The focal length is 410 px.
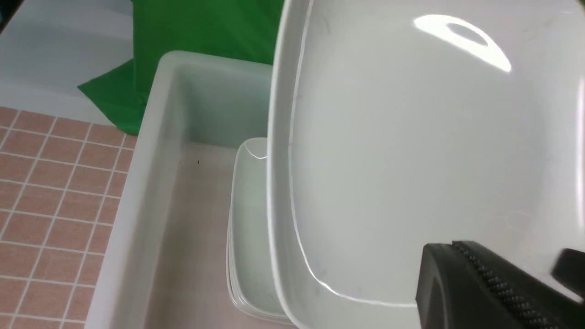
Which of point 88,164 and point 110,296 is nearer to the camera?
point 110,296

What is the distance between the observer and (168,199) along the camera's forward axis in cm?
54.5

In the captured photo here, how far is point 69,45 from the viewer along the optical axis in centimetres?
67.7

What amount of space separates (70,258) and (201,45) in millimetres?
309

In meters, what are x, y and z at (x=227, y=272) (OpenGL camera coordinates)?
(-0.080, -0.124, -0.498)

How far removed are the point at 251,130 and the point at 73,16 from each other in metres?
0.394

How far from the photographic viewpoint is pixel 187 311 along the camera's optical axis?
19.30 inches

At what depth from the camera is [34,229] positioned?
1.658ft

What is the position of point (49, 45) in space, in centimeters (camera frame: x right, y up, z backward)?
(-39.4, 20.1, -66.8)

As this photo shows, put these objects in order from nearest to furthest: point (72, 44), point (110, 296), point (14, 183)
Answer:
point (110, 296), point (14, 183), point (72, 44)

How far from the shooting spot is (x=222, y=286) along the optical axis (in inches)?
20.31

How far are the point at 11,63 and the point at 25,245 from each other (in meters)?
0.309

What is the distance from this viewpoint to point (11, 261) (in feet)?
1.572

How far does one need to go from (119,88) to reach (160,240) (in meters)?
0.273

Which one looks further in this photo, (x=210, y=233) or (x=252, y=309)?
(x=210, y=233)

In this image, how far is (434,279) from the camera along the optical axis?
0.104m

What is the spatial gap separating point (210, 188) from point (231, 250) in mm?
145

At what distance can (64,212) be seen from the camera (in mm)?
526

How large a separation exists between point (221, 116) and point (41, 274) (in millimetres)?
291

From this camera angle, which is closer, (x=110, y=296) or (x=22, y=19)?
(x=110, y=296)

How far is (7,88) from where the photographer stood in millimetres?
604

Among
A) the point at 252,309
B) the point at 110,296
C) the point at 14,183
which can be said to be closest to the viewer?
the point at 110,296

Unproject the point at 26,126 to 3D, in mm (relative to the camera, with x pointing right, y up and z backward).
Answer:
(-373, 60, -579)
